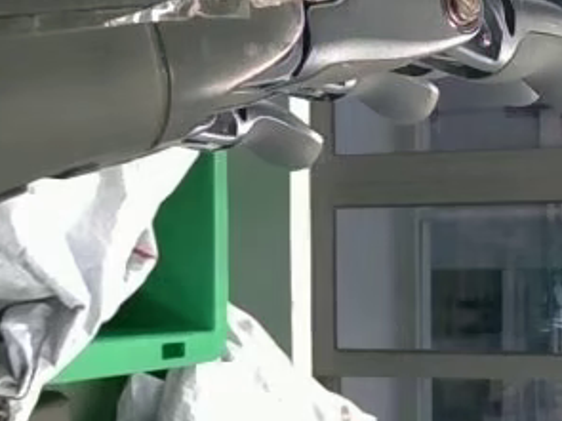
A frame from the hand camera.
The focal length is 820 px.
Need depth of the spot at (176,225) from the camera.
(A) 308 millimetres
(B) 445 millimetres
B
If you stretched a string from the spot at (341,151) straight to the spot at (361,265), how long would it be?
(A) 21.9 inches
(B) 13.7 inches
B
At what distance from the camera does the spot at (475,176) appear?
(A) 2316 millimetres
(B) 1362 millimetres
A
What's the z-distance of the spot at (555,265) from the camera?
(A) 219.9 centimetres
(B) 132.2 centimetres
A
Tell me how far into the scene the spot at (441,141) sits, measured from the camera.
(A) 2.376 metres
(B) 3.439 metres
A
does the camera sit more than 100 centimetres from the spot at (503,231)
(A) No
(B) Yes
B
